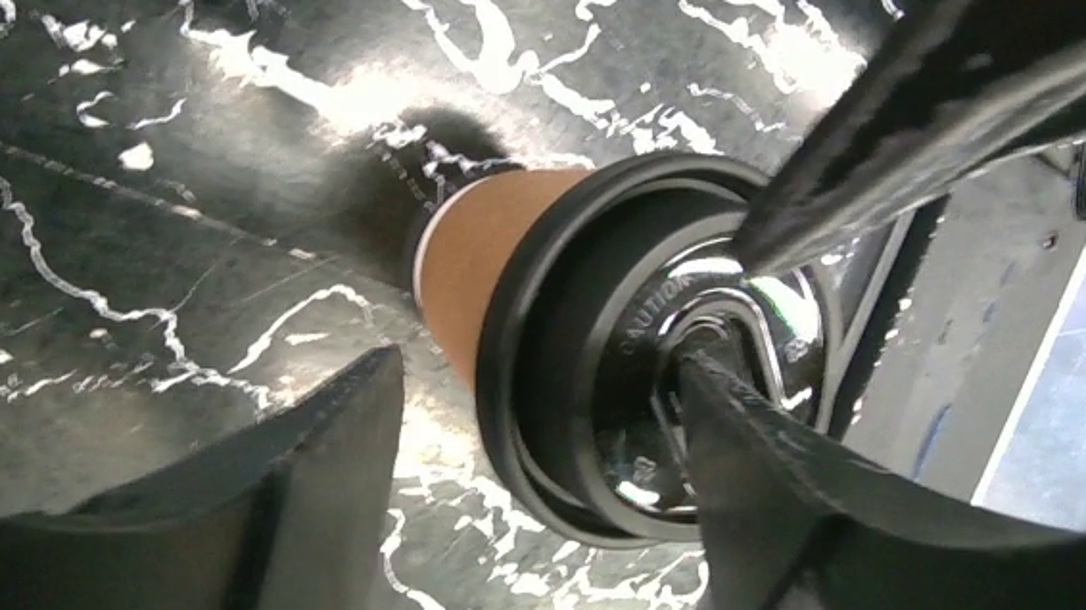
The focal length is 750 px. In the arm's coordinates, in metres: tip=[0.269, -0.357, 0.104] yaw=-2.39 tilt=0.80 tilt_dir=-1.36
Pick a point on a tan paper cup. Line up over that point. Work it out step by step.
Tan paper cup: at (469, 240)
Going straight down, the gripper lands at: (545, 372)
Offset right in the picture ≈ 0.002 m
Offset up in the picture ≈ 0.020 m
Picture right, in the arm's axes = (cos(yaw), sin(yaw)) = (cos(-2.39), sin(-2.39)) = (-0.731, -0.683)
Picture up, in the arm's axes = (-sin(yaw), cos(yaw)) = (0.683, -0.731)
Move = offset right × picture right + offset up × picture up = 0.002 × (-0.731, -0.683) + 0.020 × (0.683, -0.731) = (0.012, -0.016) m
Goal = tip + move = (0.269, -0.357) + (0.012, -0.016) = (0.281, -0.373) m
Length of the move = √(0.012² + (-0.016)²) = 0.02000 m
Lined up to begin with (within 0.02 m)? 0.02000 ≥ 0.02, so no
